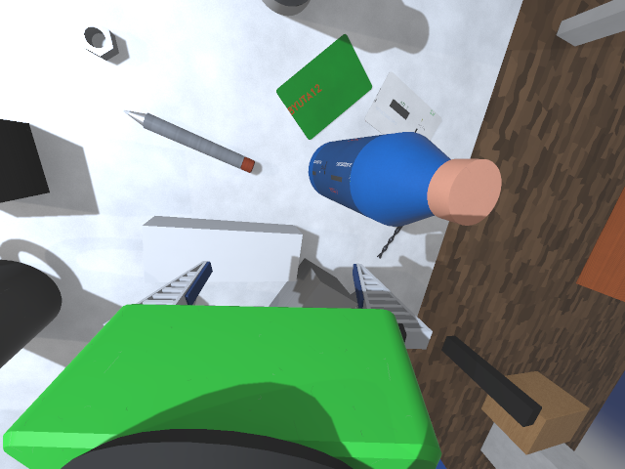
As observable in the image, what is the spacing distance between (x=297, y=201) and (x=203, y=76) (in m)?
0.136

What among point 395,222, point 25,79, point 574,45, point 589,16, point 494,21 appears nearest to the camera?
point 395,222

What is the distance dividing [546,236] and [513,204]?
471 mm

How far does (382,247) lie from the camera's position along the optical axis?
1.032 feet

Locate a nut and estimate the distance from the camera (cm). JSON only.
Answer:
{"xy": [87, 36], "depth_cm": 17.5}

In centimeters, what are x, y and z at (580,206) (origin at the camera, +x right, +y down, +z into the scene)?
(185.6, -19.3, 169.3)

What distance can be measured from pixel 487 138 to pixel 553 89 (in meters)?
0.466

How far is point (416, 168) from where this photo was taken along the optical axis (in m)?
0.127

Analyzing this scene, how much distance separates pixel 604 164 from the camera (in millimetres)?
1632

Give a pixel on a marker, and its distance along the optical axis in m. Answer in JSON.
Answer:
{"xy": [191, 141], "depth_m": 0.207}

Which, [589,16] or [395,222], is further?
[589,16]

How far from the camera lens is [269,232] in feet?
0.754

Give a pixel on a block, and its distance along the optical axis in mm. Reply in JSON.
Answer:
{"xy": [222, 247], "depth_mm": 220}

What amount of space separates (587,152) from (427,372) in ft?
5.829

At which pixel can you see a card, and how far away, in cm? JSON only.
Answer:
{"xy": [325, 87], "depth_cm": 23.7}

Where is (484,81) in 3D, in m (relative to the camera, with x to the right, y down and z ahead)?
(0.202, -0.179, 0.286)

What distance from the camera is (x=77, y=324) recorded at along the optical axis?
236 millimetres

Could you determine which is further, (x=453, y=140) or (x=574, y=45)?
(x=574, y=45)

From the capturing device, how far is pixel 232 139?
0.227 meters

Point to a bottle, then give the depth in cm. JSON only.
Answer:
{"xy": [404, 180], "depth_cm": 13.0}

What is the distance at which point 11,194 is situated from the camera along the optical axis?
16.5 cm

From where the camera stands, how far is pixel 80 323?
0.776 ft
